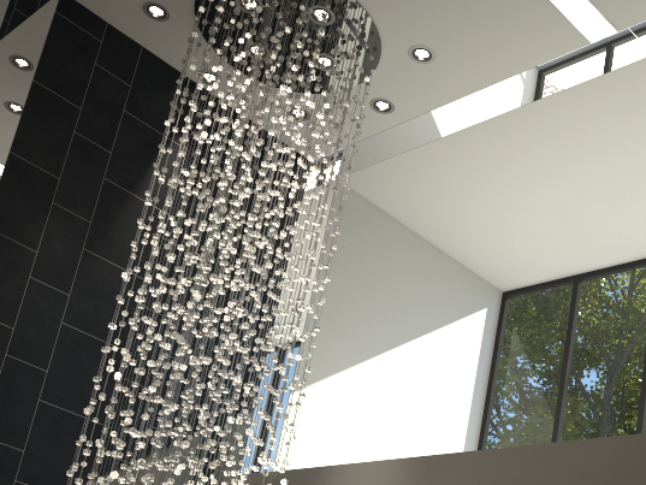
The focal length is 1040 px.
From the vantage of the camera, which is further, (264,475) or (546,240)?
(546,240)

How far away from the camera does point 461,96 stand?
7798mm

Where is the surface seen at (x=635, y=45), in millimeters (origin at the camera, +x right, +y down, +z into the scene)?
(2021, -1246, 6924)

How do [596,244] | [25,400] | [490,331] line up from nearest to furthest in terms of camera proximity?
[25,400] → [596,244] → [490,331]

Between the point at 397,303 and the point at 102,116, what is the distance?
3054mm

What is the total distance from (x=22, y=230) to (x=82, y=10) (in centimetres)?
171

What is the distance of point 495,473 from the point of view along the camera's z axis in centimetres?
627

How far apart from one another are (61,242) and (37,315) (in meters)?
0.55

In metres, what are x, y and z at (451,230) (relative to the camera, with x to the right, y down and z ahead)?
(1.17, -0.10, 9.52)

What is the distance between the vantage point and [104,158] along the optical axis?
7674mm

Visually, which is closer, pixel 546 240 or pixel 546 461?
pixel 546 461

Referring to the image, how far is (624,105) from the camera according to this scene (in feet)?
24.5

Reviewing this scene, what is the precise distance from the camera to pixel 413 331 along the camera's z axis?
370 inches

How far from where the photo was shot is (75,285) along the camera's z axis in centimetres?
727

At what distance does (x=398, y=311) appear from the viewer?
933 centimetres

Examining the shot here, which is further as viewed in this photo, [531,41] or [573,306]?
[573,306]

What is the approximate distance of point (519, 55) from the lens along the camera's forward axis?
7.27 m

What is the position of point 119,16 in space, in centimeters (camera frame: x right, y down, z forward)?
(-141, -154, 788)

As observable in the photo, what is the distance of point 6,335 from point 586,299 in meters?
5.22

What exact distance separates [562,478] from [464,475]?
0.77 metres

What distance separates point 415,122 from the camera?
8194mm

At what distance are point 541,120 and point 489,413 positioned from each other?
3.16 meters

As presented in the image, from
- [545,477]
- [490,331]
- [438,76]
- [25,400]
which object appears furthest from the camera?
[490,331]
